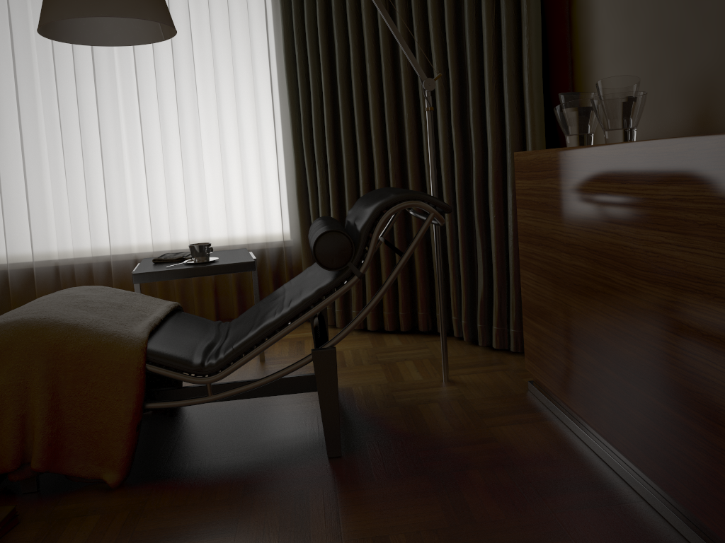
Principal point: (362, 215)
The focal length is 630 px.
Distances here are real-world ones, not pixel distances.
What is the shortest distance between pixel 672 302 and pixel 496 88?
1593 millimetres

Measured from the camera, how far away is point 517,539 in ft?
4.74

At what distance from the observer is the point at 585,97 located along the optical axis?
6.69 ft

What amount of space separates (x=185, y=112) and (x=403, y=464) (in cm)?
248

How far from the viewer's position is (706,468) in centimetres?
129

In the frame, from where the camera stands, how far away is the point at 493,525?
150 centimetres

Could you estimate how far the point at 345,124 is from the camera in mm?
3288

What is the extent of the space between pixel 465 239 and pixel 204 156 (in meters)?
1.64

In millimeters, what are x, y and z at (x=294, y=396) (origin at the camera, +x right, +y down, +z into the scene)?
(-267, 717, 2466)

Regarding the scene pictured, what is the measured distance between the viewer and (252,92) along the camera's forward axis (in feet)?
12.0

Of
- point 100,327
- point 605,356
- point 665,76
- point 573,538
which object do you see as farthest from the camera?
point 665,76

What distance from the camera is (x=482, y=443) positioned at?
1.94m

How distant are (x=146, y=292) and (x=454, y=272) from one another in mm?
1823

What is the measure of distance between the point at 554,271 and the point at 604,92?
0.57 metres

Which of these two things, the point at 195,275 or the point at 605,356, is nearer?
the point at 605,356

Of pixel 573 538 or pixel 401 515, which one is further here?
pixel 401 515

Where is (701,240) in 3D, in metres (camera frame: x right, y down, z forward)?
(0.68, 0.05, 1.24)

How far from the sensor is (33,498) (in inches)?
70.8

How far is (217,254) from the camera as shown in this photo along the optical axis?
9.83 feet

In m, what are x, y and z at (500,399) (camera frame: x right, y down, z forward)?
(0.51, 0.68, 2.29)

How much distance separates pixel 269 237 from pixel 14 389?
198 cm

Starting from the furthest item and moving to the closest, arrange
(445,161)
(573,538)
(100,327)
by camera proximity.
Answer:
(445,161) → (100,327) → (573,538)

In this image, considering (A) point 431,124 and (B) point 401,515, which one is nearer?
(B) point 401,515
